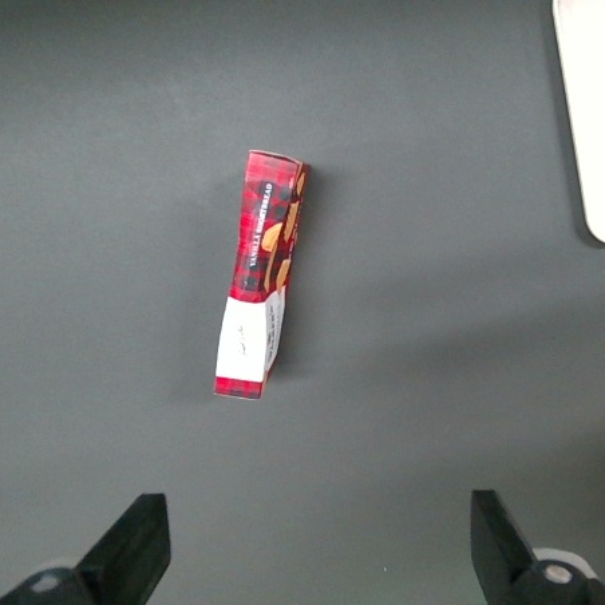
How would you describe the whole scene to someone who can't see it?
The camera looks down at a plain grey surface with a narrow red and black checked package lying near the middle. Two black gripper fingers reach in from the bottom corners. The rounded corner of a white object pokes in at the upper right, and soft shadows fall across the surface.
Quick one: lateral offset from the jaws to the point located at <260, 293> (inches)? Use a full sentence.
Measured sideways from the fingers, the position of the point located at <260, 293> is 2.9 inches to the left.
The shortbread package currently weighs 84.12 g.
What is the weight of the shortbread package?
The shortbread package weighs 84.12 g.
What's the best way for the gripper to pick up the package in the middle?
Grip it gently across its narrow width near the middle so the carton and its contents aren't crushed.
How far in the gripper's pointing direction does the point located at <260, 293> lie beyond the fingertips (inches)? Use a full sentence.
The forward distance from the fingertips along the gripper's axis to the point located at <260, 293> is 12.9 inches.
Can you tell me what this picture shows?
A red tartan shortbread box with a white panel lies on a plain grey surface, with black gripper fingers at the bottom and part of a white object at the upper right.
